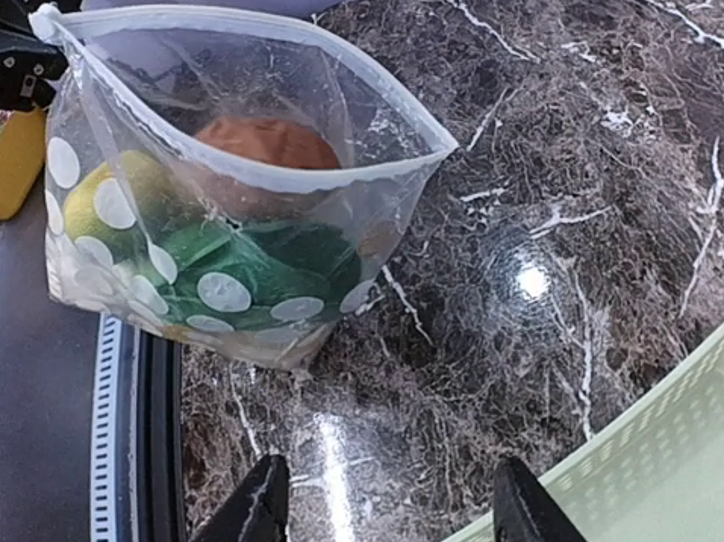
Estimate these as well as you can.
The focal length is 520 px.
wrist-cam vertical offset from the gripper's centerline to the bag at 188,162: 0.8 inches up
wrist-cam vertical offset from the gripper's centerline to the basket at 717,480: 6.9 inches down
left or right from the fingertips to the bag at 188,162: Left
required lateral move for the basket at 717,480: Right
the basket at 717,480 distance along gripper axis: 3.8 inches
